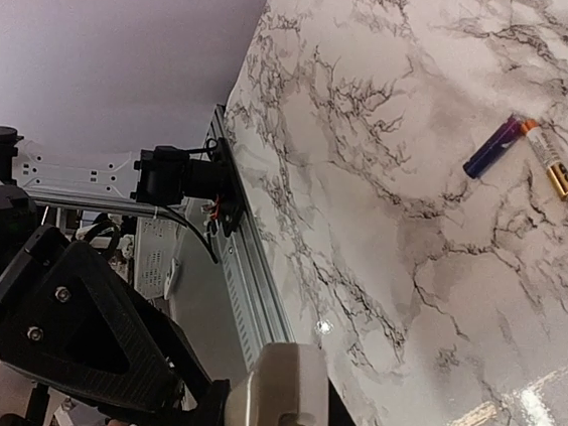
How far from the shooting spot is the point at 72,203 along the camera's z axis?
2.344 ft

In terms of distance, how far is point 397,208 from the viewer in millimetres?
230

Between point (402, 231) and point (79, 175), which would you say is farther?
point (79, 175)

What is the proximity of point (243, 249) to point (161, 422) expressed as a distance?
1.155 feet

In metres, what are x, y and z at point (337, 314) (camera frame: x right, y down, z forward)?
(0.044, 0.082, 0.273)

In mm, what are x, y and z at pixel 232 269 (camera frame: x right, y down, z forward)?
(-75, 82, 495)

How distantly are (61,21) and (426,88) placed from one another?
61.1 centimetres

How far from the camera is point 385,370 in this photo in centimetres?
21.6

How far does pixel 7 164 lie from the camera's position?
0.370 m

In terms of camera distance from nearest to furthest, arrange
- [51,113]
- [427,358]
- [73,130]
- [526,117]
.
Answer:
[526,117], [427,358], [51,113], [73,130]

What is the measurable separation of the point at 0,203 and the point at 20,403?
15.7cm

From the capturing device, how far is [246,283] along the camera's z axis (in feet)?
1.450

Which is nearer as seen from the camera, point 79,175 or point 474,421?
point 474,421

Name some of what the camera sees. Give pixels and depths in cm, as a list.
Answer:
- marble table (430, 279): 19.7 cm
- batteries (494, 148): 15.8 cm

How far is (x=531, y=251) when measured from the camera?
141 millimetres

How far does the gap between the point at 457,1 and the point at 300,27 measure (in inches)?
9.59

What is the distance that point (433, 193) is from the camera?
0.666ft

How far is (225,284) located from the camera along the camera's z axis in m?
0.519
